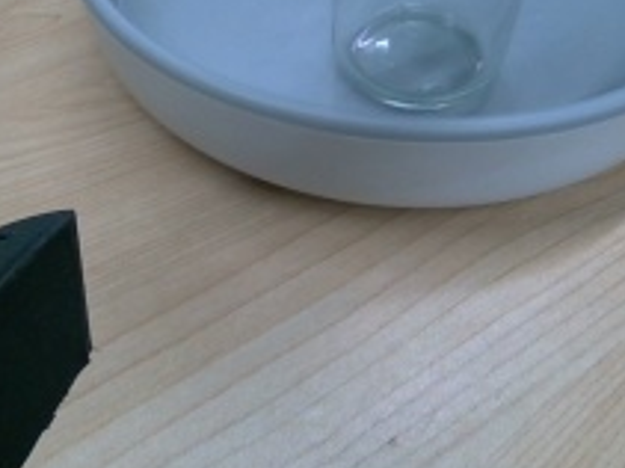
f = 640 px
<question>Depth to the spot at x=93, y=161, please. (Unit: centimetres)</question>
<answer>About 22.0 cm.</answer>
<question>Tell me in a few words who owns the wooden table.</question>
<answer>Can't tell from the photo</answer>
<question>Distance of the smooth grey matt tray @ x=173, y=93 relative to the spot at x=48, y=39? (Unit: centimetres)</question>
<answer>About 10.5 cm.</answer>
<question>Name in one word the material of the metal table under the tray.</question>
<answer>Wood</answer>
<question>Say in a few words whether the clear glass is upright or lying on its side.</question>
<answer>Standing upright</answer>
